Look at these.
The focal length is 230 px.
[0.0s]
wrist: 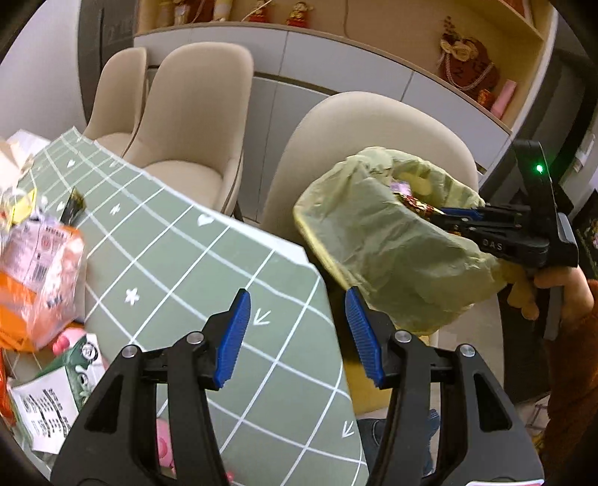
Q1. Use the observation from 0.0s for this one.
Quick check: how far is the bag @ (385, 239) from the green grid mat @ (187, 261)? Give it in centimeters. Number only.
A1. 16.6

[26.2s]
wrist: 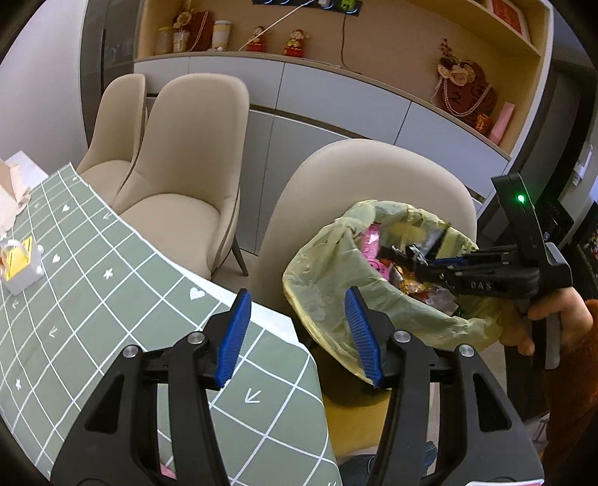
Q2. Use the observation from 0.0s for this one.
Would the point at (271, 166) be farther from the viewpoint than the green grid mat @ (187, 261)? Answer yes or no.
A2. Yes

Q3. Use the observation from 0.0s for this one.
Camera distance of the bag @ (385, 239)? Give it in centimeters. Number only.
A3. 17.8

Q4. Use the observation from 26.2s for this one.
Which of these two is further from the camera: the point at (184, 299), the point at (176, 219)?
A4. point at (176, 219)

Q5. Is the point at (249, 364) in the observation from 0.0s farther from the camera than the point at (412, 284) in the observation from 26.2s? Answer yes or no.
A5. No

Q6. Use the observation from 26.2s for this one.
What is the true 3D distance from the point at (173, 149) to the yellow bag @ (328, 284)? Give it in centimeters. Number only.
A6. 73.8

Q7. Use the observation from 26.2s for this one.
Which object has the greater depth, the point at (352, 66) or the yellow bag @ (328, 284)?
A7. point at (352, 66)

